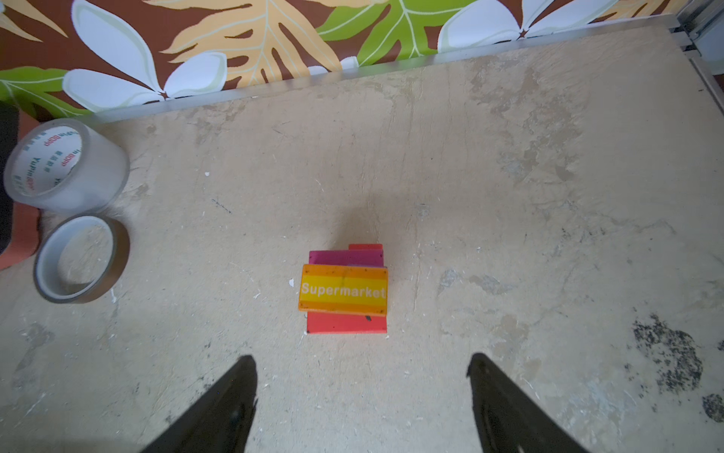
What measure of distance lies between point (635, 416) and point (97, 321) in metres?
0.51

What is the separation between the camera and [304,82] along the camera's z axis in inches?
13.51

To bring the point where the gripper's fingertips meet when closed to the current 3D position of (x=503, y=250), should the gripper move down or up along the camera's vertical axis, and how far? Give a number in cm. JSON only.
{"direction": "up", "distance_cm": 2.6}

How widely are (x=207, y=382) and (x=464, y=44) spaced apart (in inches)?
18.93

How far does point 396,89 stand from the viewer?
1.045 feet

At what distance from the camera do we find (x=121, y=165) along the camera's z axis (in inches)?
12.02

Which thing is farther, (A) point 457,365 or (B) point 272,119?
(B) point 272,119

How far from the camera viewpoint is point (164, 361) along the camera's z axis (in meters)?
0.25

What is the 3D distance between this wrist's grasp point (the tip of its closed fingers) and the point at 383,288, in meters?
0.07

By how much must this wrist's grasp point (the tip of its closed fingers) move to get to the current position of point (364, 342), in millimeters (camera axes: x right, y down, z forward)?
(3, 53, 145)

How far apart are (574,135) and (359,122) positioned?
24.2 cm

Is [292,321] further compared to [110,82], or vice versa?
[110,82]

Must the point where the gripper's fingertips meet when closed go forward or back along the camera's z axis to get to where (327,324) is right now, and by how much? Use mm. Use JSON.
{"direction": "forward", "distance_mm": 96}

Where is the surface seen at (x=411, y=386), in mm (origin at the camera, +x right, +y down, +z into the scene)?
(44, 134, 227)

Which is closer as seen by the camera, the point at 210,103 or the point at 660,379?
the point at 660,379

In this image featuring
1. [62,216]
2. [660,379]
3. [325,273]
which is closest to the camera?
[325,273]

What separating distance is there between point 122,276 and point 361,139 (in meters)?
0.30

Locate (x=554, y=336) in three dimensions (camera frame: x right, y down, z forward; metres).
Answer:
(0.173, 0.094, 0.229)

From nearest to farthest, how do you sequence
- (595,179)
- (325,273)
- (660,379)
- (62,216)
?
(325,273) < (660,379) < (595,179) < (62,216)

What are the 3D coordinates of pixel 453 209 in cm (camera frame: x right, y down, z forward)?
(9.7, -1.5, 26.9)

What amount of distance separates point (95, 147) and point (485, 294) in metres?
0.43

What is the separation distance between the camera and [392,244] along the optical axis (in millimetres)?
264

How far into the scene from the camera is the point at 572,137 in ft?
0.92

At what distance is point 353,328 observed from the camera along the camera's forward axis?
0.619 ft

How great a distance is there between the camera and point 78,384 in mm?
248

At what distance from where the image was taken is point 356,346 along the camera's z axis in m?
0.24

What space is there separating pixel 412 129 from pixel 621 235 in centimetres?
23.1
